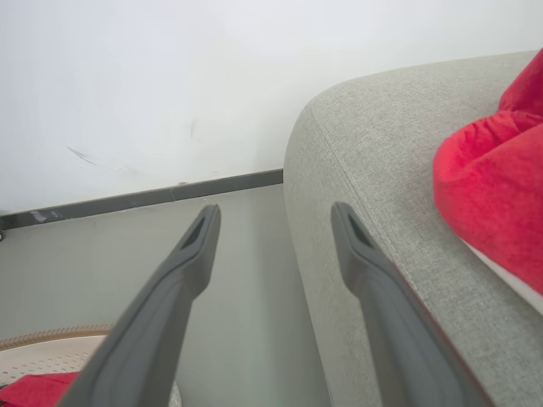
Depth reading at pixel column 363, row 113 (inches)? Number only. 11.8
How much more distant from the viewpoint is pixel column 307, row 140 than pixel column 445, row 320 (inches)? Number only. 7.6
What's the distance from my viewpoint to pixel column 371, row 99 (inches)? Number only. 12.4
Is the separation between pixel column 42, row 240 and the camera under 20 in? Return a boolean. False
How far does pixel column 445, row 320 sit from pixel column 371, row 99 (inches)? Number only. 9.5
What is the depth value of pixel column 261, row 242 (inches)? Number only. 26.3
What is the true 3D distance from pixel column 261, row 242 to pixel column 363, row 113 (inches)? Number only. 17.0
